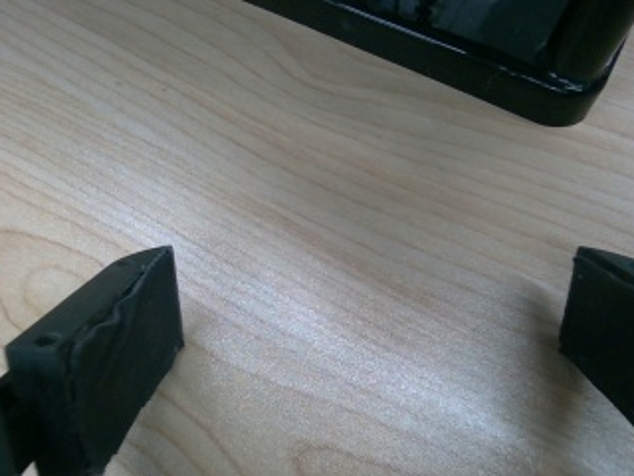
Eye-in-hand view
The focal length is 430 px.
Prompt: Is pixel column 222, row 151 set back farther from the camera than pixel column 302, row 26? Yes or no?
Response: No.

Prompt: What's the as-the-crow-flies distance from pixel column 195, row 296 to pixel column 470, row 427 (centimeters)? Use a full sentence.
Response: As the crow flies, pixel column 195, row 296 to pixel column 470, row 427 is 6.8 cm.

Prompt: is pixel column 121, row 284 nearer to camera compared to pixel column 195, row 296
Yes or no?
Response: Yes.

Prompt: how far away is pixel column 151, row 280 from the camera in this shot
Use centimeters. Use a full sentence.
Response: In camera coordinates, pixel column 151, row 280 has a depth of 7.6 cm.

Prompt: Give an estimate of the distance between pixel column 222, row 151 and pixel column 151, row 280. Use centimeters. Use a full sentence.
Response: The segment joining pixel column 222, row 151 and pixel column 151, row 280 has a length of 5.8 cm.

Prompt: the camera and pixel column 298, row 449 more than 5 cm apart? Yes or no?
Response: Yes.

Prompt: Roughly how far is pixel column 302, row 26 from pixel column 298, row 449 in the actual scene (centimeters)? Use a full sentence.
Response: The segment joining pixel column 302, row 26 and pixel column 298, row 449 has a length of 13.2 cm.

